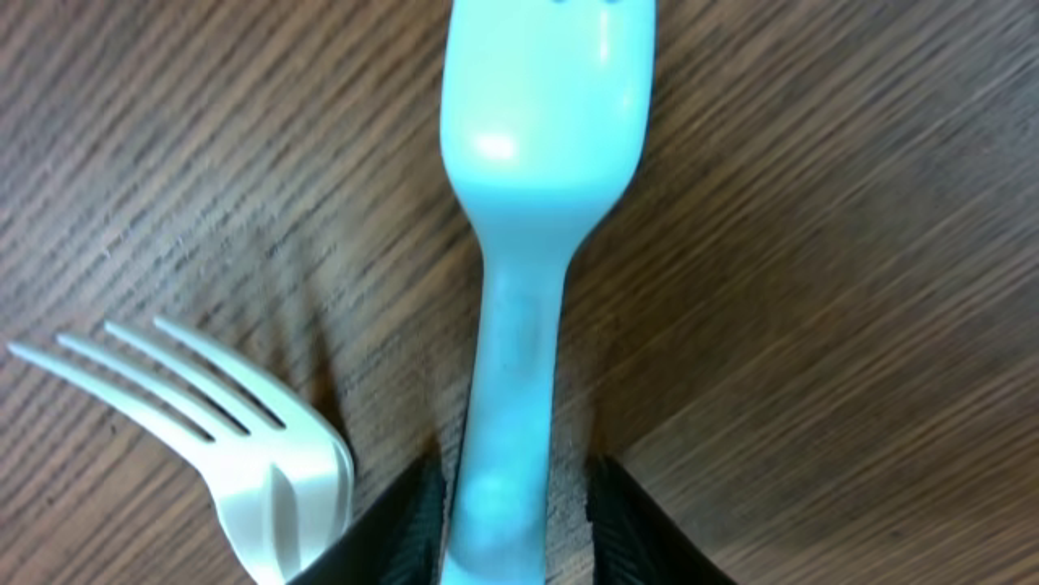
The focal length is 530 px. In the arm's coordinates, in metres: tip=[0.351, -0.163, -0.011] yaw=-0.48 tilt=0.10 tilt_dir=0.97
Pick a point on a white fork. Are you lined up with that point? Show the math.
White fork: at (276, 468)
Going straight down, the gripper lands at: (515, 480)
Gap right in the picture ~ -0.043 m
Gap up in the picture ~ 0.004 m
Picture right, in the arm's axes = (cos(yaw), sin(yaw)) = (cos(-0.48), sin(-0.48)) = (0.887, -0.462)
Picture up, in the arm's axes = (-sin(yaw), cos(yaw)) = (0.462, 0.887)
Move = gap right * picture right + gap up * picture up = -0.043 * (0.887, -0.462) + 0.004 * (0.462, 0.887) = (-0.036, 0.023) m
Target = tip + move = (0.351, -0.163) + (-0.036, 0.023) = (0.315, -0.140) m
Length of the move = sqrt((-0.036)**2 + 0.023**2) = 0.043 m
Lined up (within 0.02 m)? 0.043 >= 0.02, so no
